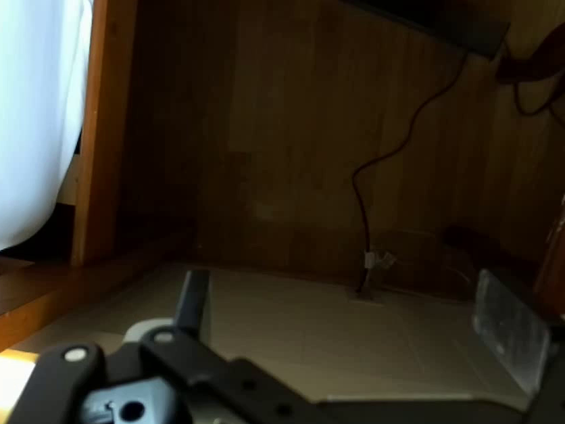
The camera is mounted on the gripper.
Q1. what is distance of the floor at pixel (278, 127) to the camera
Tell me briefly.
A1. Maybe 1216 mm.

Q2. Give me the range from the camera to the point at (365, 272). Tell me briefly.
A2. Roughly 1193 mm.

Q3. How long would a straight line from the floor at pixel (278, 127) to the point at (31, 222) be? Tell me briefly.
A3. Straight line: 724 mm.

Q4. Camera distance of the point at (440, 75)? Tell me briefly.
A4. Depth: 1174 mm.

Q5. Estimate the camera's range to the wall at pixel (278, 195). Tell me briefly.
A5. 1240 mm.

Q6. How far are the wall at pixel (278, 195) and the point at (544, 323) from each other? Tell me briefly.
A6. 1115 mm or so.

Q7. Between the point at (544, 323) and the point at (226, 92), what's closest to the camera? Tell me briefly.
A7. Closer: the point at (544, 323)

